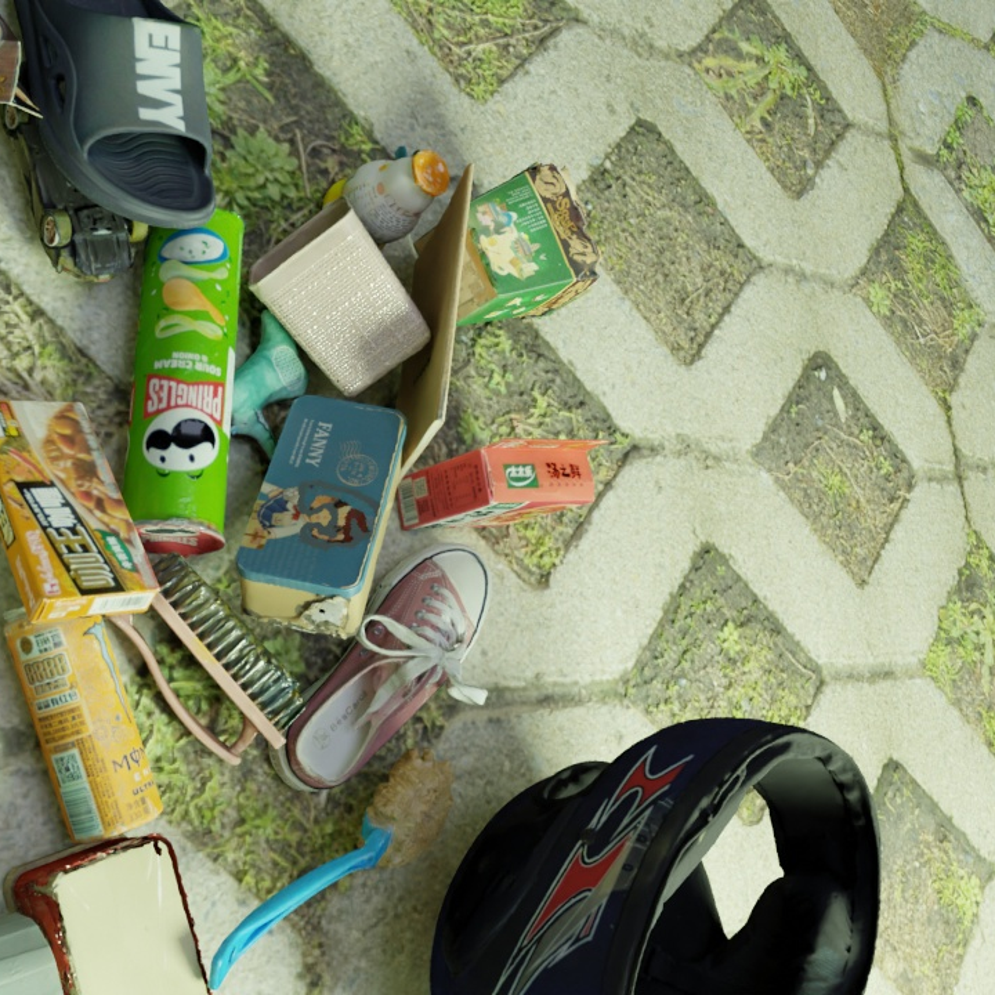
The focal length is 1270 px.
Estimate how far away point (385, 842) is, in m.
0.798
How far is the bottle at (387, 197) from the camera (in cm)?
97.1
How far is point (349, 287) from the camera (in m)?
0.876
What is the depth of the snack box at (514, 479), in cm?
96.7
